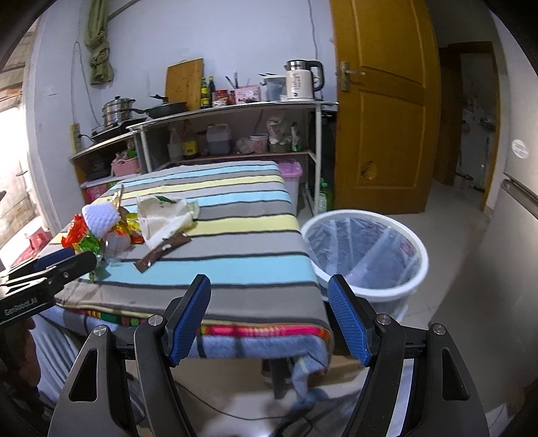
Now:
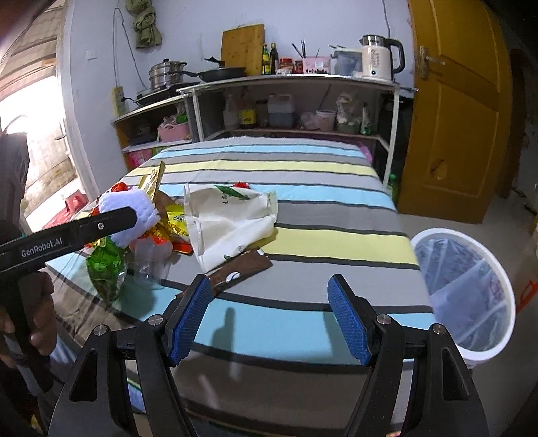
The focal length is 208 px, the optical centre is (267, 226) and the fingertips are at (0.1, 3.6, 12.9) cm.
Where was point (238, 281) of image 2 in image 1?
[171, 250]
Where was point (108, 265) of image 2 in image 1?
[90, 249]
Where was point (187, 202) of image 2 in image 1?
[138, 208]
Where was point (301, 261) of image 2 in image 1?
[210, 236]
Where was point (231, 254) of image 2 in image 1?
[166, 237]
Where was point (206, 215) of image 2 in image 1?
[151, 216]
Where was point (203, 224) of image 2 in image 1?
[149, 221]
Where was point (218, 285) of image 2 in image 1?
[158, 252]
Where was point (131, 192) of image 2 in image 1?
[103, 203]
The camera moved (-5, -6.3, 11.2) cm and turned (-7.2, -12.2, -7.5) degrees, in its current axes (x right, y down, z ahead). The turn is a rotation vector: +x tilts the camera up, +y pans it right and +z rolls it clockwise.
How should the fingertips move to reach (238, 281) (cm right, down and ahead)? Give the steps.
Same point in image 1: (171, 250)
Lens distortion: small
Without the rotation = (171, 250) rotated by (7.2, 12.2, 7.5) degrees = (220, 214)
Shift in y = 214 − 281 = -67 px
Pixels from centre = 214 − 226 = -12 px
Depth = (focal length × move down − pixels from centre × move ahead) ÷ shift = (208 × (-6.3) − (-12) × 11.2) ÷ (-67) = (-1310.4 − (-134.4)) ÷ (-67) = -1176 ÷ (-67) = 17.6 cm
Right of the camera ≈ -2.5 cm
Down from the camera ≈ 4.8 cm
From the fingertips = (right, down, depth) − fingertips = (-2.5, 4.8, 17.6) − (0.1, 3.6, 12.9) = (-2.6, 1.2, 4.7) cm
If I closed now, would that point be between the fingertips? no
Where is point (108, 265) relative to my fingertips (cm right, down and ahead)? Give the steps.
Same point in image 1: (90, 249)
Lens distortion: too large to triangulate
Estimated depth ≈ 14.7 cm
Right of the camera ≈ -14.6 cm
Down from the camera ≈ 3.6 cm
From the fingertips = (right, down, depth) − fingertips = (-14.6, 3.6, 14.7) − (0.1, 3.6, 12.9) = (-14.7, 0.0, 1.8) cm
If I closed now, would that point be between the fingertips? no
